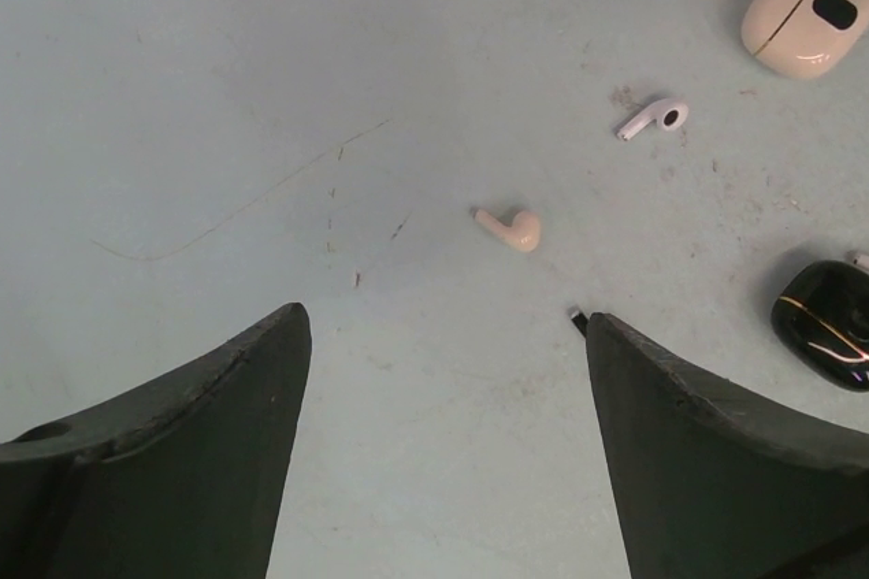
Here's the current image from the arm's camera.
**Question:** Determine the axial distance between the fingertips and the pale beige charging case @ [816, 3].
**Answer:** 15.4 centimeters

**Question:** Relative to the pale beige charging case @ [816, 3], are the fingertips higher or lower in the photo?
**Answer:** lower

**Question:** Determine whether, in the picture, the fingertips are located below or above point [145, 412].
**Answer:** above

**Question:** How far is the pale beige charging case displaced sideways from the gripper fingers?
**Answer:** right: 15.5 centimeters

